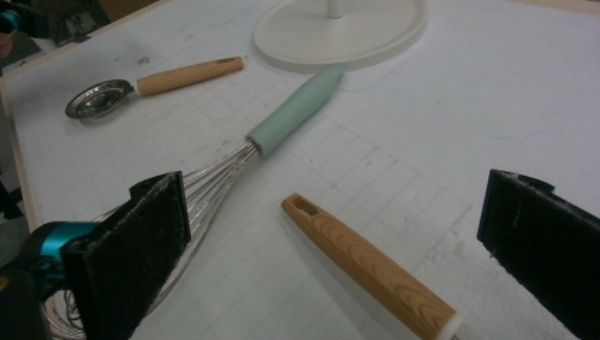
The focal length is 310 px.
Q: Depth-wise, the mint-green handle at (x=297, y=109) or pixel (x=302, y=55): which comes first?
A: I'd say the mint-green handle at (x=297, y=109).
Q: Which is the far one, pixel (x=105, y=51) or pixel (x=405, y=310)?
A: I think pixel (x=105, y=51).
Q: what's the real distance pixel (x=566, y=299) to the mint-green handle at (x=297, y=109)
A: About 215 mm, straight-line.
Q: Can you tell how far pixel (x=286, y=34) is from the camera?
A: Close to 365 mm.
